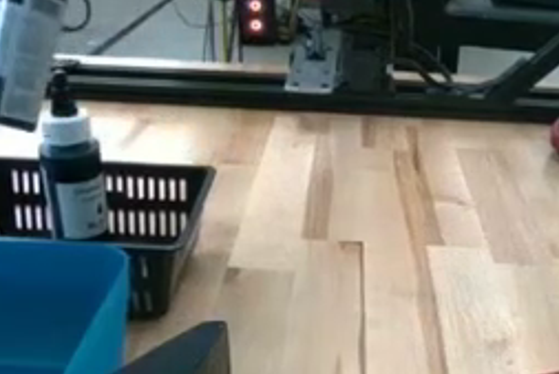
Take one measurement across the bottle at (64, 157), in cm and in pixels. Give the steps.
Actual size ≈ 3.2 cm
Edge pixels: (41, 162), (98, 152)
Apparent size = √((98 − 41)² + (162 − 152)²) = 58 px
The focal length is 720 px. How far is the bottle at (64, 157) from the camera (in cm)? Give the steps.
Depth = focal length × actual size ÷ apparent size = 720 × 3.2 ÷ 58 = 39.7 cm
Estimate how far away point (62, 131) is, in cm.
40.4
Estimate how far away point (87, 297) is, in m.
0.343
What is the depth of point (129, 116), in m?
0.712
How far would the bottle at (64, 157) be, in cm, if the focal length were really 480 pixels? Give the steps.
Depth = focal length × actual size ÷ apparent size = 480 × 3.2 ÷ 58 = 26.5 cm
